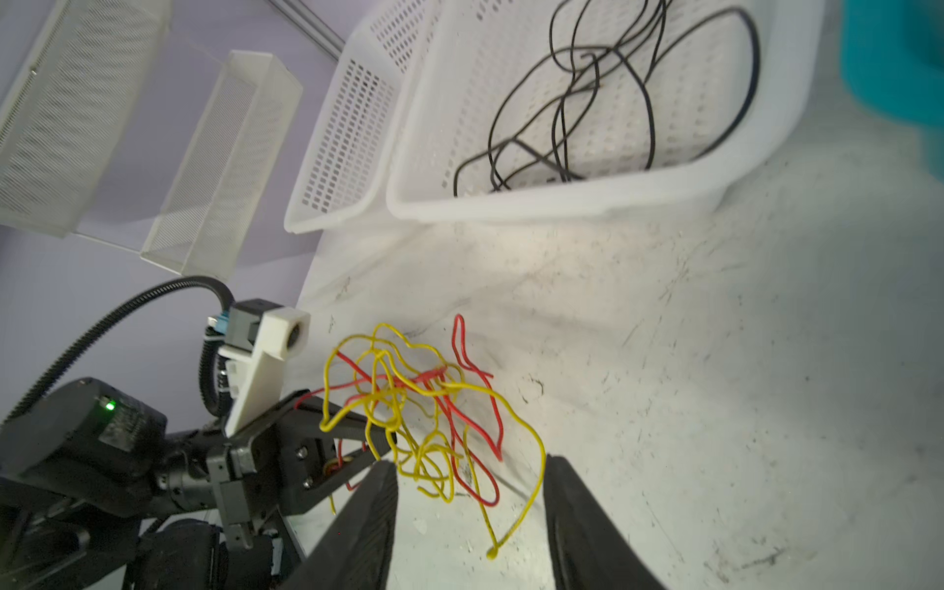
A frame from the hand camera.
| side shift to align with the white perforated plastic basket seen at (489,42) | 0.029 metres to the right. |
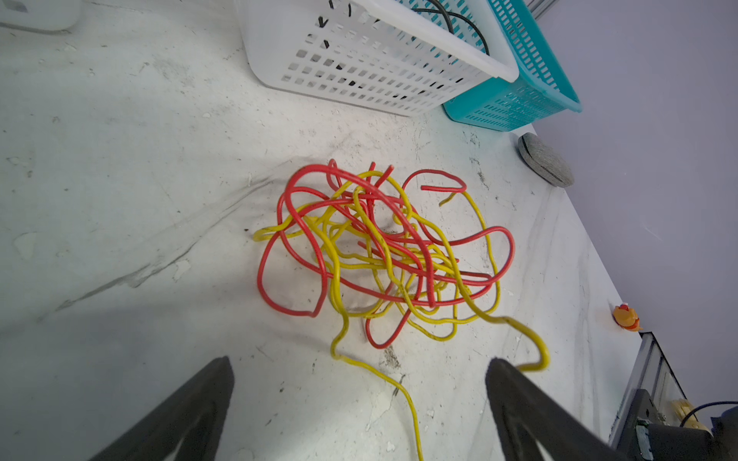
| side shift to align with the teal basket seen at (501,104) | 0.187 metres to the right. |
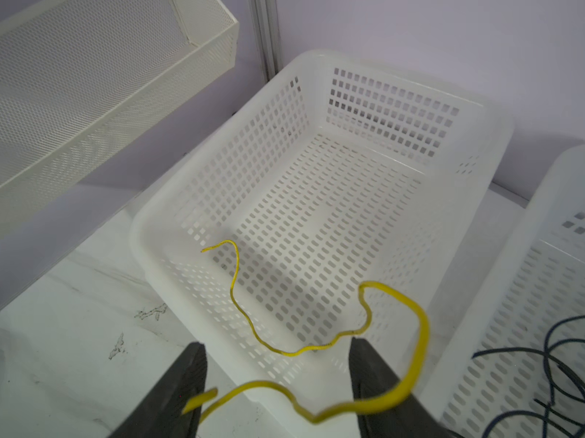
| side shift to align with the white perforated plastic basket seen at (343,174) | 0.105 metres to the right. |
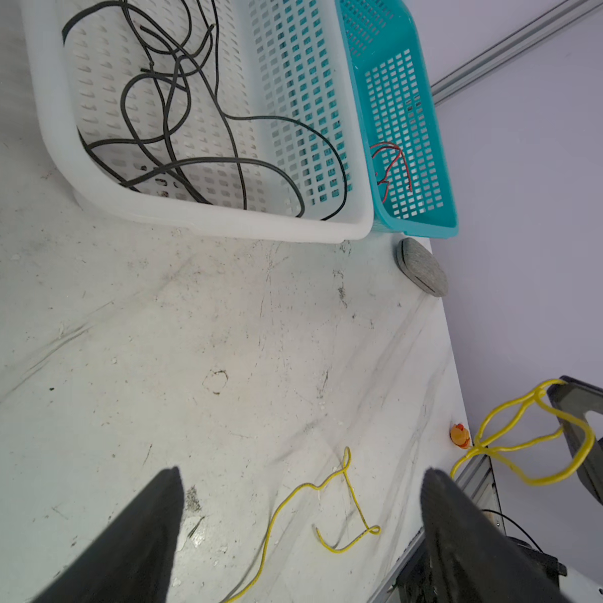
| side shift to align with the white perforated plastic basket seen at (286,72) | 0.016 metres to the left. |
